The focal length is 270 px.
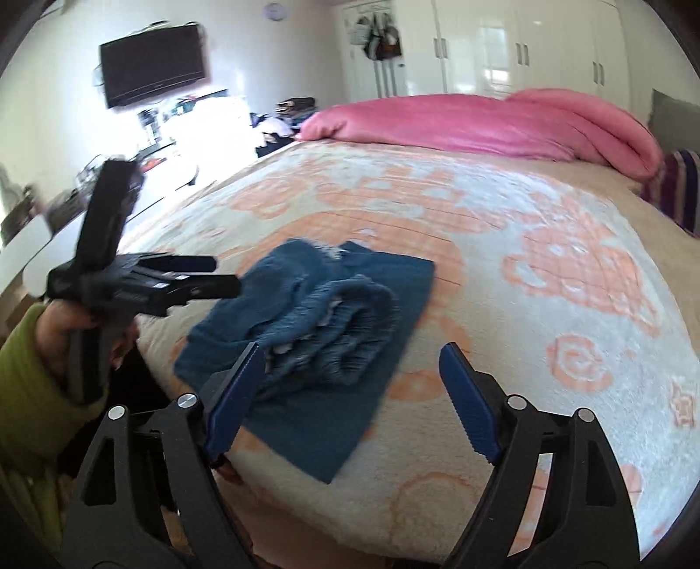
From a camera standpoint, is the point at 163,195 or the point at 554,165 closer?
the point at 554,165

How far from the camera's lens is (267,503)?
0.148 m

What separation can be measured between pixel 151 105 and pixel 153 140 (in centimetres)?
26.1

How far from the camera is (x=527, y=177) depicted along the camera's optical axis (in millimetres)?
517

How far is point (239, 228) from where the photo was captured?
46.4cm

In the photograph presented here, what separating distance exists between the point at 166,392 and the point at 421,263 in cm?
33.0

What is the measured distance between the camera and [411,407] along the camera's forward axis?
0.178 m

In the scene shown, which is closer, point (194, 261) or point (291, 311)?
point (291, 311)

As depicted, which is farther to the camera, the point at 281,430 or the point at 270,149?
the point at 270,149

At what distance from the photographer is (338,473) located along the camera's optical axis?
0.148 m

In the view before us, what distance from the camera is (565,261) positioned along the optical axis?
0.885 ft

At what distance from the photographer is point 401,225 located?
15.37 inches

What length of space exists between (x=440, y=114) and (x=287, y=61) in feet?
7.386

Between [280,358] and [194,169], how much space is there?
1613 millimetres

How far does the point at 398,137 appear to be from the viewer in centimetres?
82.4

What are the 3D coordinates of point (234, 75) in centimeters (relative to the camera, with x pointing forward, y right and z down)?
(159.5, -94.8, -166.9)

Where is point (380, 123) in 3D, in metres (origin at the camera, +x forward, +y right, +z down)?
(0.840, 0.110, -0.553)
